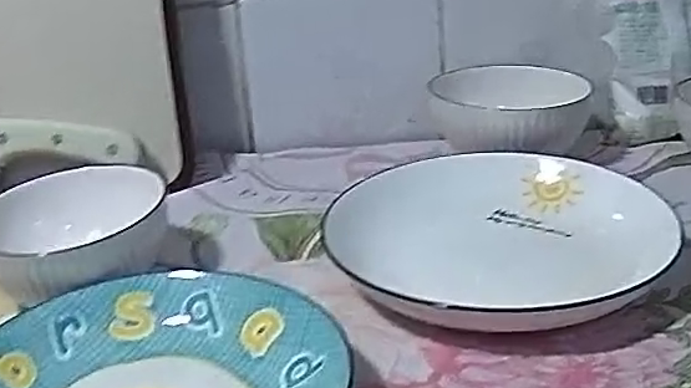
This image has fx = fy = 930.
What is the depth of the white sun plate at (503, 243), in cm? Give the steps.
Physical size ≈ 19.9 cm
Opposite edges: (321, 243), (686, 243)
Apparent size = 686 - 321 = 365 px
Depth = focal length * physical size / apparent size = 930 * 19.9 / 365 = 50.7 cm
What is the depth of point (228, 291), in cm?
47.3
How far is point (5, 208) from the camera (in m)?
0.53
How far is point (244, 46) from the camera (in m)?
0.67
